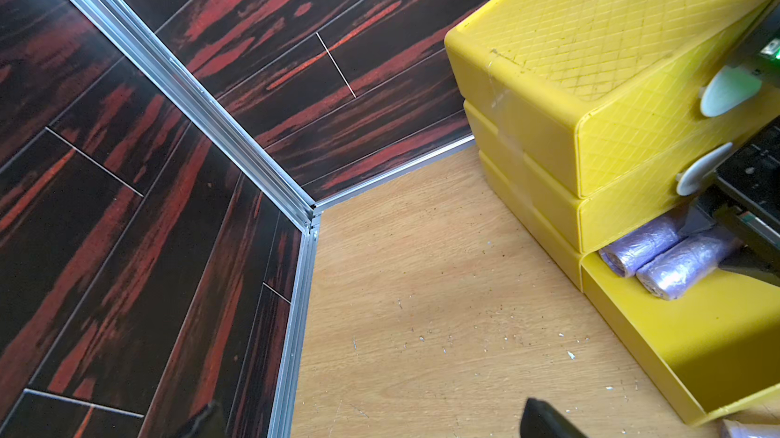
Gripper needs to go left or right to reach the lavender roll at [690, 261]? right
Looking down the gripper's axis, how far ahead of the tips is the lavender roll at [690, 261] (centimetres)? About 16.4 cm, forward only.
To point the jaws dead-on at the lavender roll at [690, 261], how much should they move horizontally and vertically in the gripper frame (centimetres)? The gripper should go 26.9 cm right and 4.6 cm down.
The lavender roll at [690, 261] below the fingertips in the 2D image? No.
